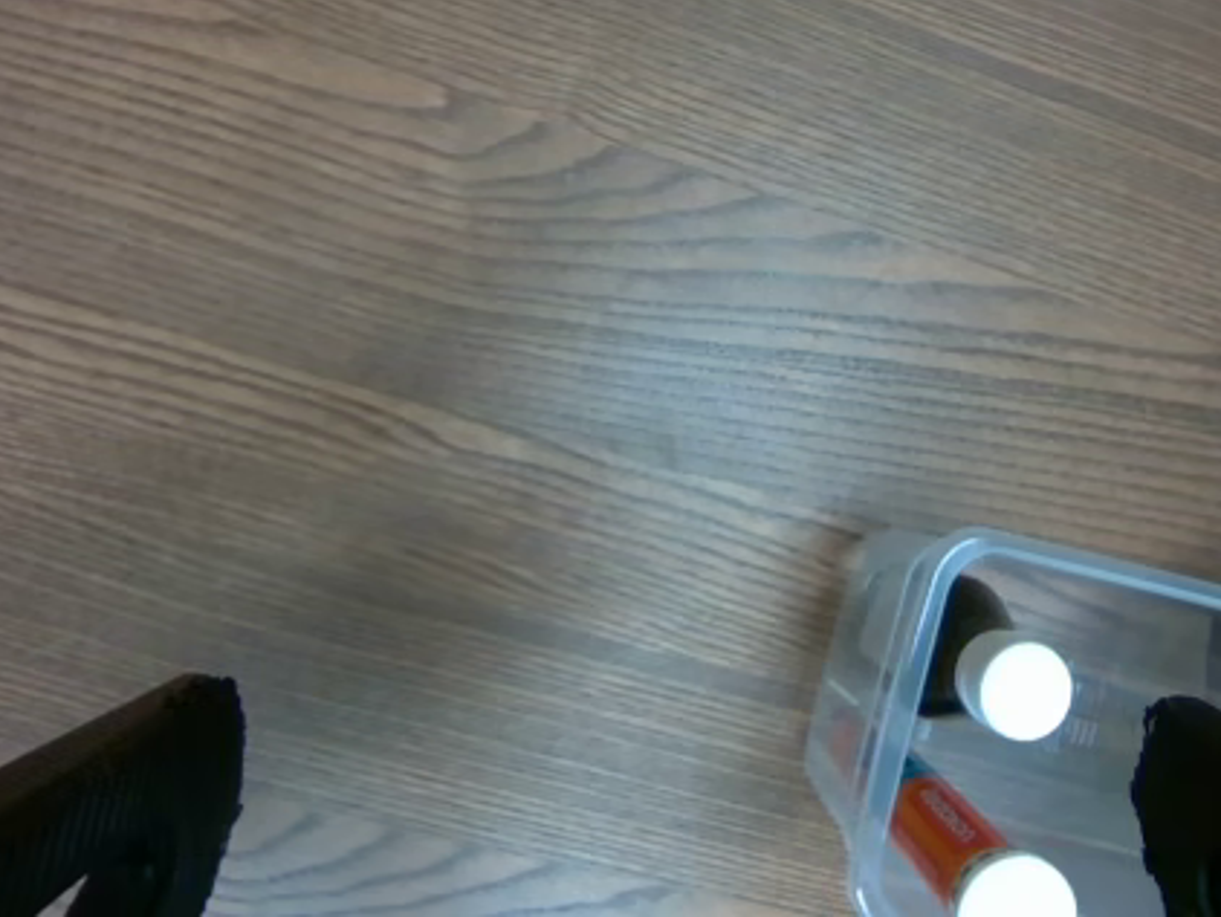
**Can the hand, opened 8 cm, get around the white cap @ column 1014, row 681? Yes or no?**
yes

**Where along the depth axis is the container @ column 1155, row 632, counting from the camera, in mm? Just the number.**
417

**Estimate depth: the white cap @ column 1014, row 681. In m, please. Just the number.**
0.281

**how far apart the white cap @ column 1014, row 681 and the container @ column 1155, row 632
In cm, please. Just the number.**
17.7

